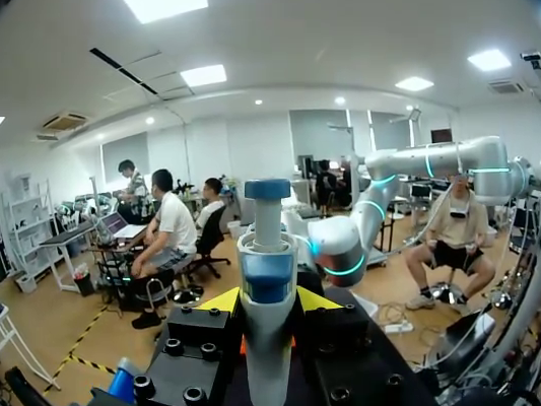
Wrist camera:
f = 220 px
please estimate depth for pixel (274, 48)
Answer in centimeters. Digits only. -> 209.1
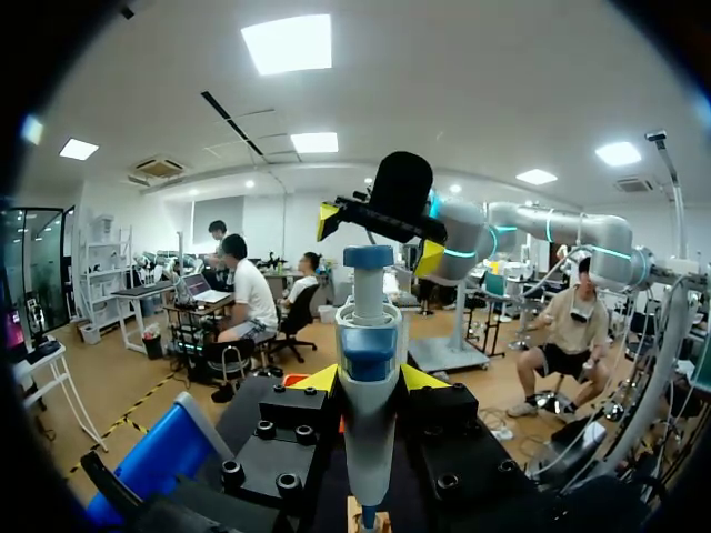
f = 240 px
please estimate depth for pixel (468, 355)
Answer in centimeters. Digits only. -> 228.1
